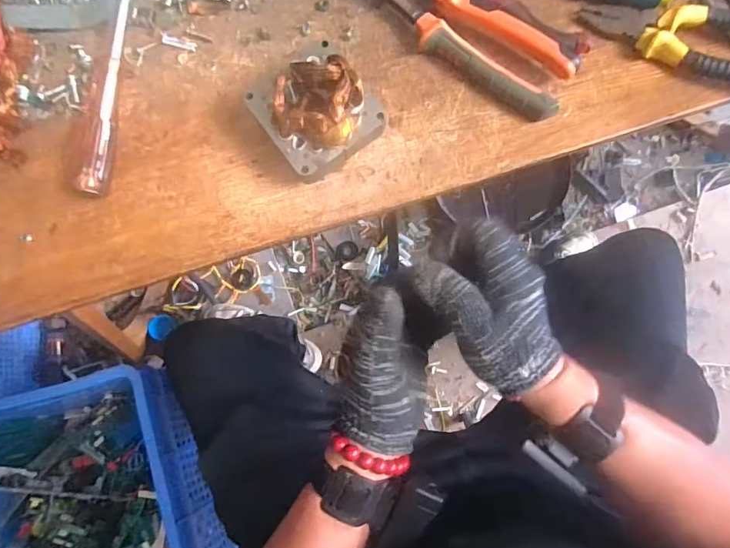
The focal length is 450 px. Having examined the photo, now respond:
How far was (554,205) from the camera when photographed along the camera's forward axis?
103.8cm

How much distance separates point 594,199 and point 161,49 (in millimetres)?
1006

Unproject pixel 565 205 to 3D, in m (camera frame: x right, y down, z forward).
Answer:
(0.500, -0.168, 1.097)

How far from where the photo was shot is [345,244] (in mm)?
1107

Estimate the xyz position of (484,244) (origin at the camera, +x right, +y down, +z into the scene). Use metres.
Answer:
(0.086, -0.021, 0.318)

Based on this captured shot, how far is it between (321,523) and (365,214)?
247mm

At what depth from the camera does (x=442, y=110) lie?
375mm

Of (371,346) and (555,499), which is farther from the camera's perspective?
(555,499)

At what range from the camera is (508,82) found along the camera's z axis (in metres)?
0.351

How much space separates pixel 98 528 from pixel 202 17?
816mm

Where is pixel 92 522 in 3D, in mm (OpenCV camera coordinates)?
(-468, 428, 780)

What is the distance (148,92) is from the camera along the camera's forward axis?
1.317 ft

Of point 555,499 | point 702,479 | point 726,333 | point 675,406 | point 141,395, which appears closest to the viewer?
point 702,479

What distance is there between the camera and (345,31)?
0.394 meters

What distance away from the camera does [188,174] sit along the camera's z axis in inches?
15.14

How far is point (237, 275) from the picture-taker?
1092 mm

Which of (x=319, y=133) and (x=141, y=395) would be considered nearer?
(x=319, y=133)

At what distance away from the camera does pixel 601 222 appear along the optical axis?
3.523 ft

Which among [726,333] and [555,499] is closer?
[555,499]

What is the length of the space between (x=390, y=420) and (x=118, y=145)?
31.7cm

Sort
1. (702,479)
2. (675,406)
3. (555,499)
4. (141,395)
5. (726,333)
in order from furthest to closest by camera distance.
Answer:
1. (726,333)
2. (141,395)
3. (675,406)
4. (555,499)
5. (702,479)

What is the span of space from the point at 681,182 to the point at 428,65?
1.013 m

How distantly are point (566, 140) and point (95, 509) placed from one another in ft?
3.044
